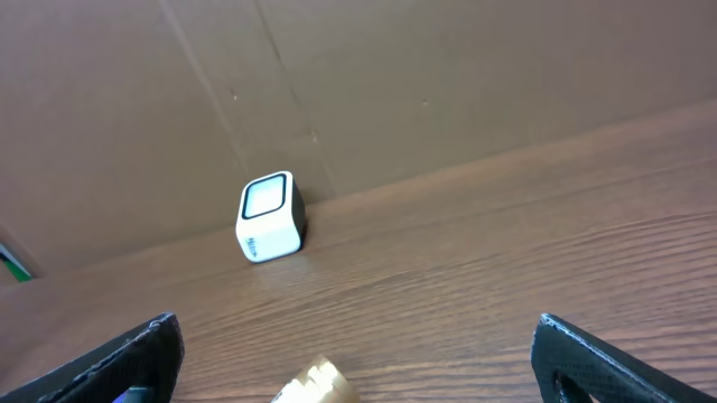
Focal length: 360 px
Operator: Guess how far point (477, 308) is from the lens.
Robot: Approximately 327 millimeters.
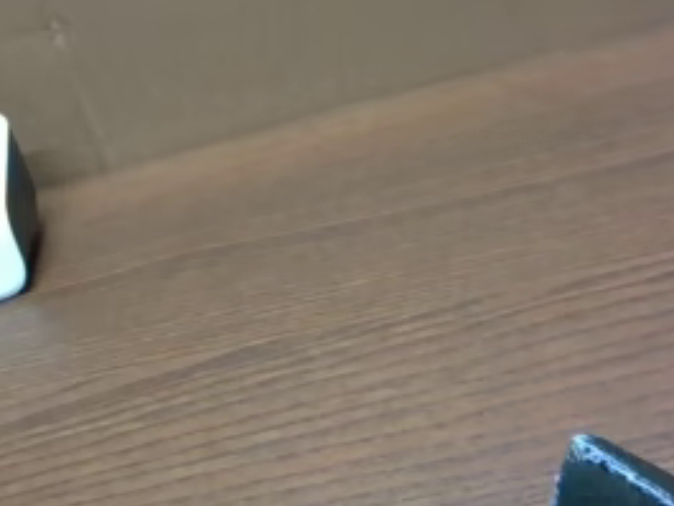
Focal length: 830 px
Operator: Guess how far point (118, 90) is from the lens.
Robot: Approximately 607 millimeters.
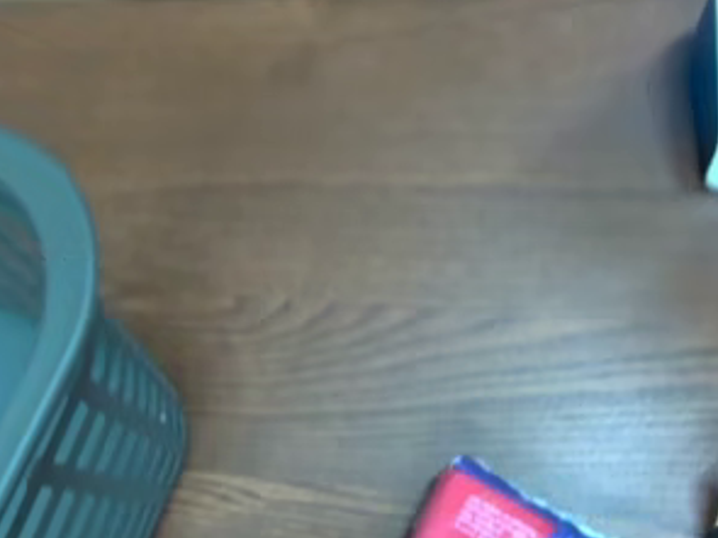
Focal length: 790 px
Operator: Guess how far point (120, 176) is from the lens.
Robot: Approximately 598 millimeters.
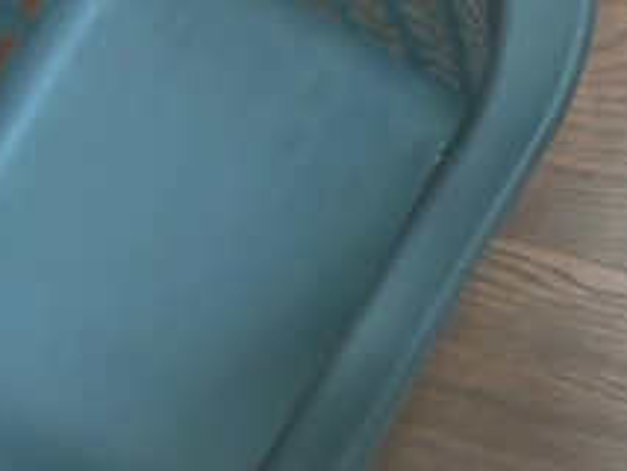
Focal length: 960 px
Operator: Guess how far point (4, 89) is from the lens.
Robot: Approximately 493 millimeters.
